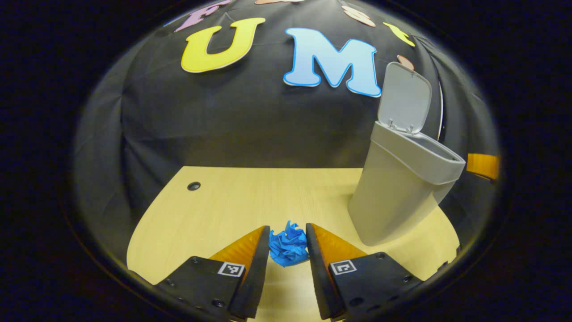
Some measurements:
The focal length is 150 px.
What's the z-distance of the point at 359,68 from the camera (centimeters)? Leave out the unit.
36.8

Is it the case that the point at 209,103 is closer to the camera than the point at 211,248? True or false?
False

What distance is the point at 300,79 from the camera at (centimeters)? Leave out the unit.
39.5

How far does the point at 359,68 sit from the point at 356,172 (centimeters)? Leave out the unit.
50.9

